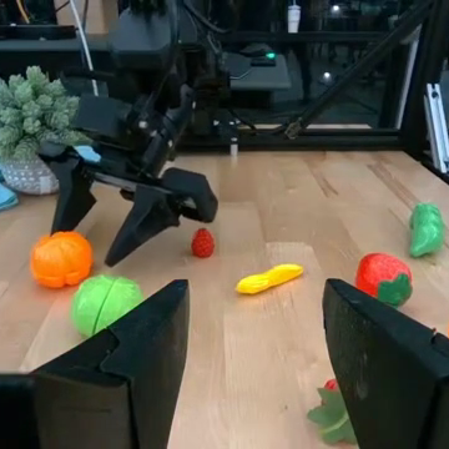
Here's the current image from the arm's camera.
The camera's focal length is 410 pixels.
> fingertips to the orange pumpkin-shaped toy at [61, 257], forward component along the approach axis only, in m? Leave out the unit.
0.220
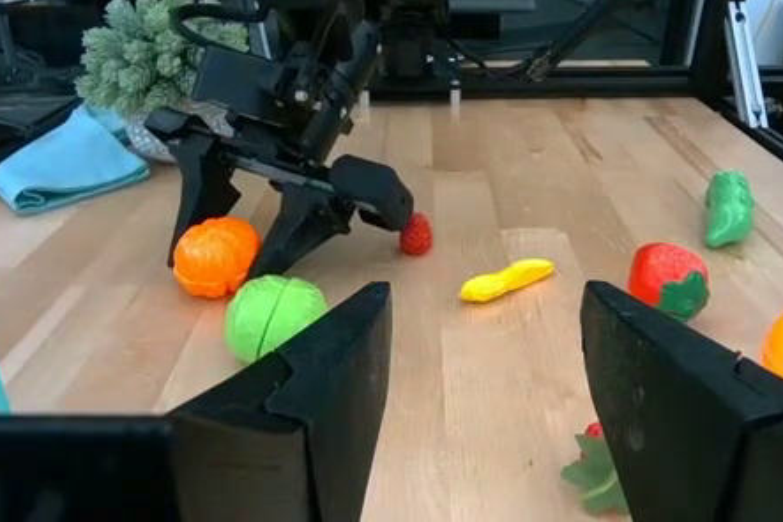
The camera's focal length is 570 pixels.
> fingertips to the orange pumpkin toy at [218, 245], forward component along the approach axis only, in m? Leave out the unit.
0.216
